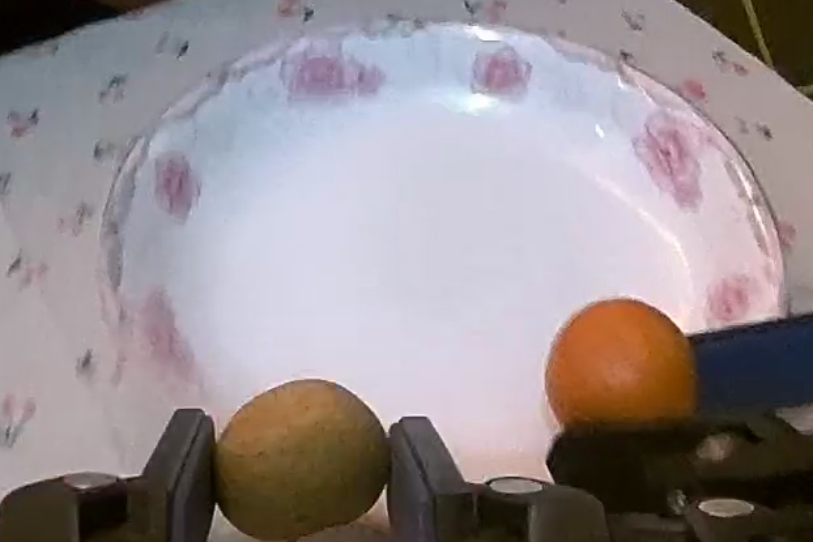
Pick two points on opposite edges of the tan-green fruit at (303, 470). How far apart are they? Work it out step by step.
True size ≈ 2.3 cm
Opposite edges: (275, 388), (324, 530)
Size in pixels = √((324 - 275)² + (530 - 388)²) = 150 px
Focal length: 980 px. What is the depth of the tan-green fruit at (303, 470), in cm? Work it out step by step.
Distance = focal length · true size / size in pixels = 980 · 2.3 / 150 = 15.0 cm
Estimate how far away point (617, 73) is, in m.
0.29
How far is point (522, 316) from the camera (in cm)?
25.3
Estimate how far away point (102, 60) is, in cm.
35.1
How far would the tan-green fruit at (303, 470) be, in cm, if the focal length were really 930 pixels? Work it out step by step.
Distance = focal length · true size / size in pixels = 930 · 2.3 / 150 = 14.3 cm
